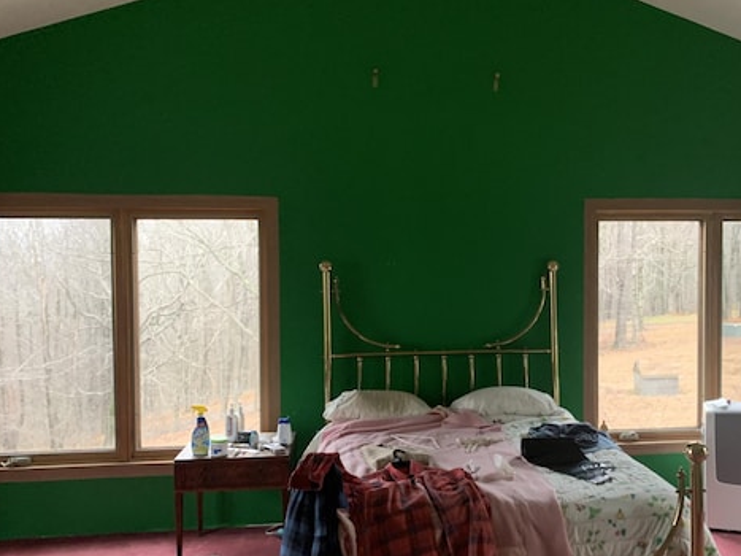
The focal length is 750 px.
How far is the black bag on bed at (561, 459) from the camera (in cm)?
315.8
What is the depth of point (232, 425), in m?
4.07
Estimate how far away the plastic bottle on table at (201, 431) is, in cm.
383.9
